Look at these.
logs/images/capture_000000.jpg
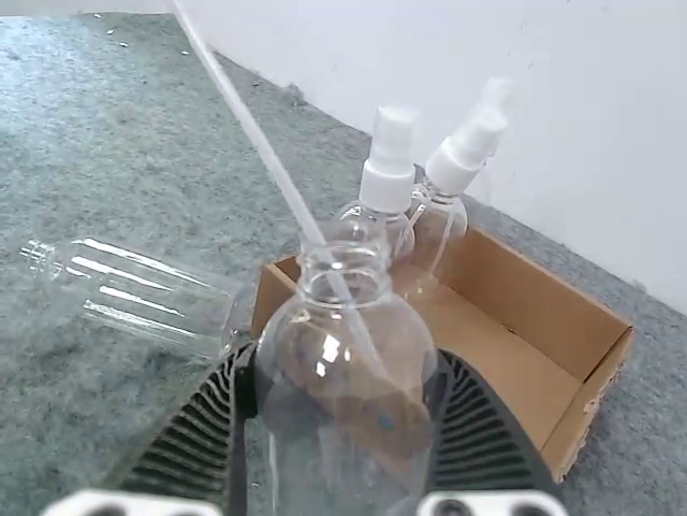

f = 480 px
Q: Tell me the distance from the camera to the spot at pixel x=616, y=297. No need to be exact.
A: From the viewpoint of this photo, the spot at pixel x=616, y=297 is 43 cm away.
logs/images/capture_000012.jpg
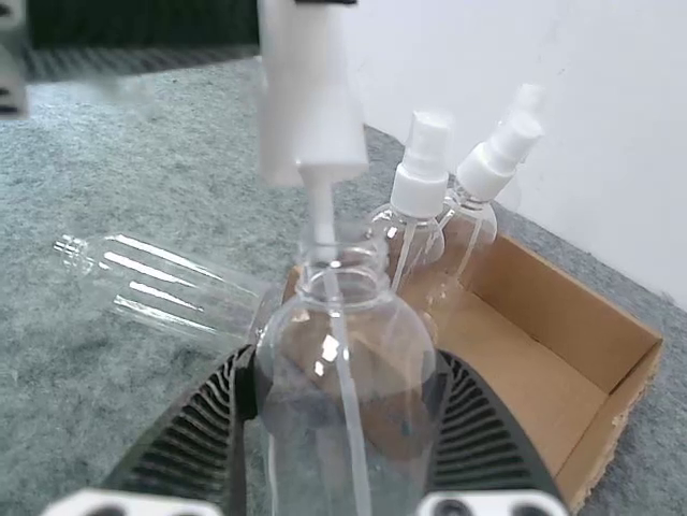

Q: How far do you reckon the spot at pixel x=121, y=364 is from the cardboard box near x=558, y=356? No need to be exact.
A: The actual distance between the spot at pixel x=121, y=364 and the cardboard box near x=558, y=356 is close to 28 cm.
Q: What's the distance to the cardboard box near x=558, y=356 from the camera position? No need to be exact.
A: The estimated depth of the cardboard box near x=558, y=356 from the camera is 34 cm.
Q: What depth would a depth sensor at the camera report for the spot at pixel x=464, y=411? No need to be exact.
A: The spot at pixel x=464, y=411 sits 10 cm from the camera.
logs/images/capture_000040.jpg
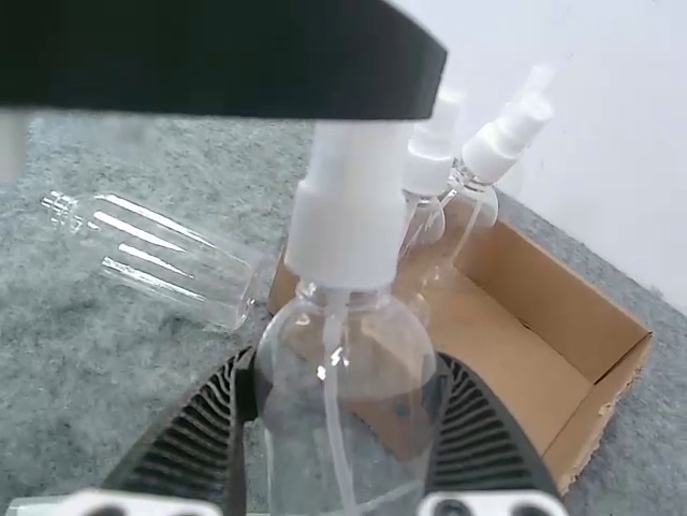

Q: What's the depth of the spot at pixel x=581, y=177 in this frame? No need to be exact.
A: The spot at pixel x=581, y=177 sits 46 cm from the camera.
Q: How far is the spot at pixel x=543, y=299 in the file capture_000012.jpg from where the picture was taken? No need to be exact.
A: The spot at pixel x=543, y=299 in the file capture_000012.jpg sits 34 cm from the camera.
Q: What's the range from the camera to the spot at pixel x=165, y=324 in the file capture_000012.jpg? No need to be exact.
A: As far as I can tell, the spot at pixel x=165, y=324 in the file capture_000012.jpg is 27 cm from the camera.
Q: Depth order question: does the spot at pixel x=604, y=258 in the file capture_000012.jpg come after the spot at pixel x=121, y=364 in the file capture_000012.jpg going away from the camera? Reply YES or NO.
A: YES
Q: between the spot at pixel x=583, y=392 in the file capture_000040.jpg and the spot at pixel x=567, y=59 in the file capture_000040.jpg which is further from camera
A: Of the spot at pixel x=583, y=392 in the file capture_000040.jpg and the spot at pixel x=567, y=59 in the file capture_000040.jpg, the more remote from the camera is the spot at pixel x=567, y=59 in the file capture_000040.jpg.
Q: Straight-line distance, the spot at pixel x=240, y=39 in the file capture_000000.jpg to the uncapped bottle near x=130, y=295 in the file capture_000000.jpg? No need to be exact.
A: Straight-line distance, the spot at pixel x=240, y=39 in the file capture_000000.jpg to the uncapped bottle near x=130, y=295 in the file capture_000000.jpg: 47 cm.
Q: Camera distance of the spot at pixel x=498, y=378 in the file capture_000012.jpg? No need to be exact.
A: The photo places the spot at pixel x=498, y=378 in the file capture_000012.jpg at a depth of 31 cm.
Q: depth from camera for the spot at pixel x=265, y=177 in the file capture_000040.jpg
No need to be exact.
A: The estimated depth of the spot at pixel x=265, y=177 in the file capture_000040.jpg from the camera is 39 cm.
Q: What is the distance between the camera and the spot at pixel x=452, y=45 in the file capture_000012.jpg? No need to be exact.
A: The depth of the spot at pixel x=452, y=45 in the file capture_000012.jpg is 49 cm.
